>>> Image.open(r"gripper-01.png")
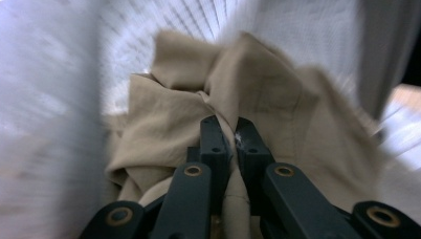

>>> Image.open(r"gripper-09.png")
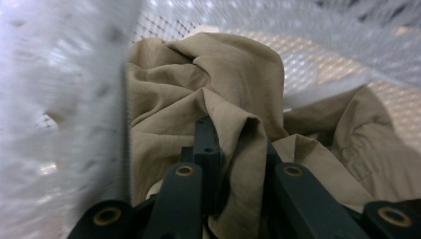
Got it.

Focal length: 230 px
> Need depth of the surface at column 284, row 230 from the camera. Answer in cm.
6.3
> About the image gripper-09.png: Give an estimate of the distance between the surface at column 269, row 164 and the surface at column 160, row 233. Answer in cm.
4.3
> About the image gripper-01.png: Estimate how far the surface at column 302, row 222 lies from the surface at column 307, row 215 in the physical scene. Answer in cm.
0.3
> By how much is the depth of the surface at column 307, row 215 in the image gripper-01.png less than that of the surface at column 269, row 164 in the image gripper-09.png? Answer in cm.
2.1
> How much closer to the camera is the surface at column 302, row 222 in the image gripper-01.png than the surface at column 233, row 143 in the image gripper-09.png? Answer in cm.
2.3
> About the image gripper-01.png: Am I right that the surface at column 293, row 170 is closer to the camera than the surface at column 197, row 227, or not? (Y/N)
N
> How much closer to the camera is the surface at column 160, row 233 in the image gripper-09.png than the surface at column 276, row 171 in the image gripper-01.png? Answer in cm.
2.5
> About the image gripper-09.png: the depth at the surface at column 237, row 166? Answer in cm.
7.4
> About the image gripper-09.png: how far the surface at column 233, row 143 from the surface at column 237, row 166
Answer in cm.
0.8
